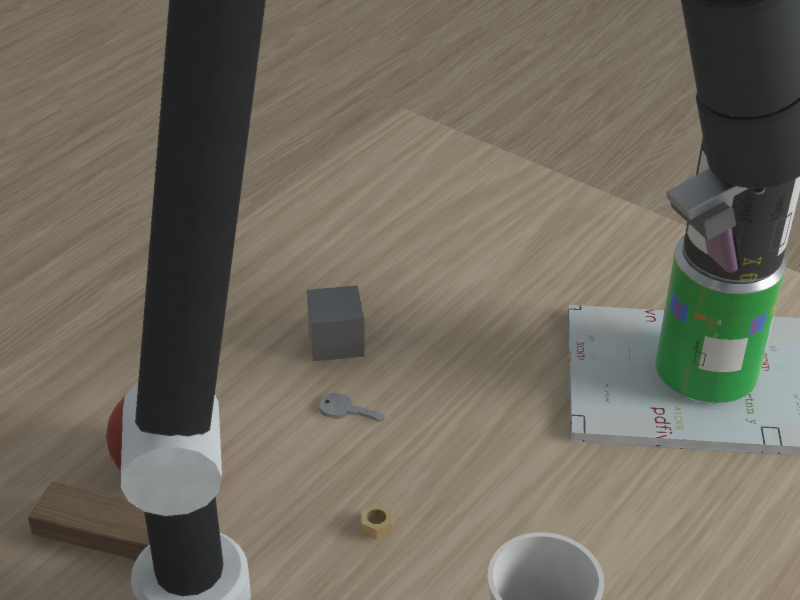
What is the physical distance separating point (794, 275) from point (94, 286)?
165.5 centimetres

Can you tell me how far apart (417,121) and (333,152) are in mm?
1589

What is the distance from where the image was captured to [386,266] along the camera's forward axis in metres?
1.096

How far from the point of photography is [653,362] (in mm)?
997

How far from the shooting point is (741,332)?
0.917m

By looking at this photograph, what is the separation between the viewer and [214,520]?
0.779 meters

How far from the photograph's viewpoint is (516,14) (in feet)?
10.839

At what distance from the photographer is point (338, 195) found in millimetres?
1171

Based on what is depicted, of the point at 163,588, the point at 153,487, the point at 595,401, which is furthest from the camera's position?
the point at 595,401

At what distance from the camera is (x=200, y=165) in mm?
609

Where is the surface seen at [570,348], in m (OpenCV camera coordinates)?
(0.127, 0.036, 1.008)

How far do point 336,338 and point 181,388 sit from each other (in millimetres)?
310

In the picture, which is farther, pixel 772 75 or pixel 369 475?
pixel 369 475

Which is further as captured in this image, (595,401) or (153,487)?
(595,401)

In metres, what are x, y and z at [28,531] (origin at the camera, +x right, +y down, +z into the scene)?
(-0.241, 0.150, 0.882)

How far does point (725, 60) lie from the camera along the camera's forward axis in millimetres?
608

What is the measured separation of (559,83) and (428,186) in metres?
1.944

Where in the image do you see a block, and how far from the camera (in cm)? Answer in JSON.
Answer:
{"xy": [90, 520], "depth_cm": 86.6}

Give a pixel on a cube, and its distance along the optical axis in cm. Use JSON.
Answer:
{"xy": [336, 323], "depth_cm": 98.8}
